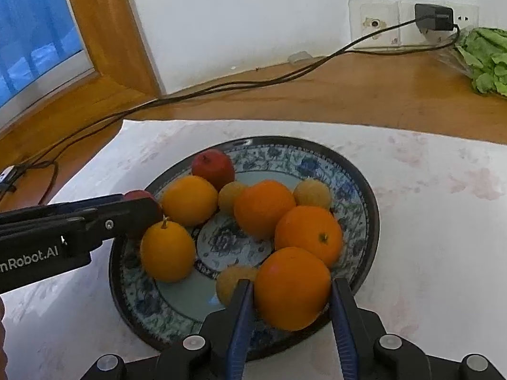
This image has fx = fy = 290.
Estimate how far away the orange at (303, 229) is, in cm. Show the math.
Actual span ≈ 3.4 cm
Endpoints: (279, 221), (342, 243)
Apparent span = √((342 - 279)² + (243 - 221)²) = 67 px
Depth = focal length × actual span / apparent span = 290 × 3.4 / 67 = 14.7 cm
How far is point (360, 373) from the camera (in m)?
0.07
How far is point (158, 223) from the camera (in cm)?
15.9
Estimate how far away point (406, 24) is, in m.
0.40
